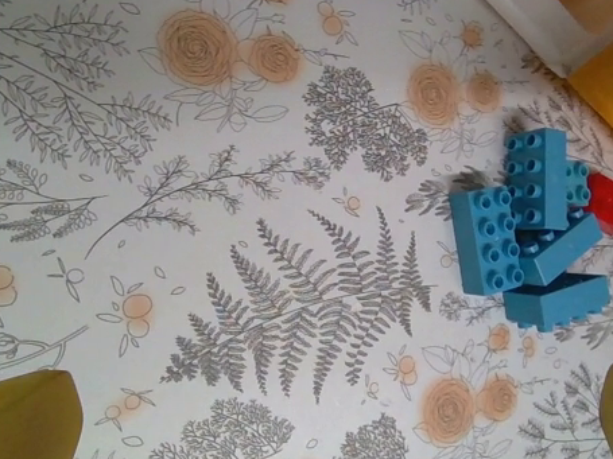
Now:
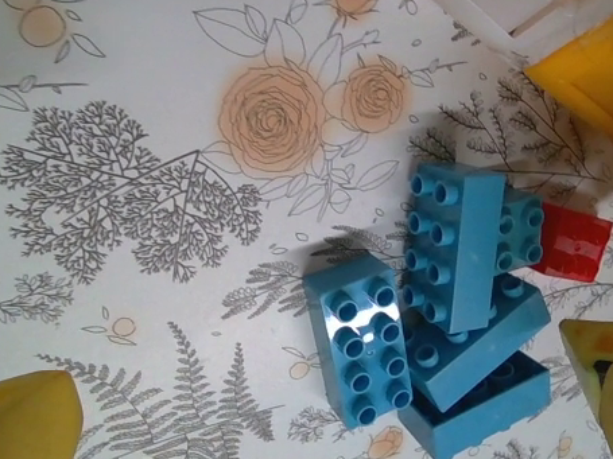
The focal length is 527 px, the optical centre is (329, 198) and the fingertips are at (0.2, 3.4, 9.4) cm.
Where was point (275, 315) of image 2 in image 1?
[433, 217]
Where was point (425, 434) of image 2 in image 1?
[532, 304]
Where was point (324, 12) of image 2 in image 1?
[458, 42]
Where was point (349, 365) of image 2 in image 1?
[484, 245]
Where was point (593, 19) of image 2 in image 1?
[604, 43]
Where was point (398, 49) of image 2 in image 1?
[494, 68]
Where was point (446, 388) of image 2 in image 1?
[546, 267]
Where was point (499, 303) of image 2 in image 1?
[569, 220]
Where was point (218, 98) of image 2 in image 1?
[408, 77]
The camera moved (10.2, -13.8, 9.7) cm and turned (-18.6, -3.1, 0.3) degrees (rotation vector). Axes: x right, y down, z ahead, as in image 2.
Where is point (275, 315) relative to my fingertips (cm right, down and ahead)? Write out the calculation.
In image 1: (433, 217)
Lens distortion: small
With the camera's turn undone = (433, 217) rotated by (18.6, 3.1, -0.3) degrees = (468, 40)
Disparity in y = 40 - 315 = -275 px
Pixels from centre = 40 - 198 = -158 px
Depth = (focal length · move down - pixels from centre · move ahead) / disparity = (527 · (-13.8) - (-158) · 9.7) / (-275) = (-7272.6 - (-1532.6)) / (-275) = -5740 / (-275) = 20.9 cm
Right of the camera = (x - centre x) · depth / focal length = (275 - 329) · 20.9 / 527 = -2.1 cm
Down from the camera = (y - centre y) · depth / focal length = (315 - 198) · 20.9 / 527 = 4.6 cm
Offset = (right, down, depth) - fingertips = (-2.1, 4.6, 20.9) - (0.2, 3.4, 9.4) = (-2.3, 1.2, 11.5) cm
Is that point where the fingertips would close? no
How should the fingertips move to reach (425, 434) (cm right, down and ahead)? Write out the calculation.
In image 1: (532, 304)
Lens distortion: small
With the camera's turn undone = (532, 304) rotated by (18.6, 3.1, -0.3) degrees = (563, 130)
Disparity in y = 130 - 434 = -304 px
Pixels from centre = 130 - 198 = -68 px
Depth = (focal length · move down - pixels from centre · move ahead) / disparity = (527 · (-13.8) - (-68) · 9.7) / (-304) = (-7272.6 - (-659.6)) / (-304) = -6613 / (-304) = 21.8 cm
Right of the camera = (x - centre x) · depth / focal length = (425 - 329) · 21.8 / 527 = 4.0 cm
Down from the camera = (y - centre y) · depth / focal length = (434 - 198) · 21.8 / 527 = 9.8 cm
Offset = (right, down, depth) - fingertips = (4.0, 9.8, 21.8) - (0.2, 3.4, 9.4) = (3.8, 6.4, 12.4) cm
Is that point where the fingertips would close? no
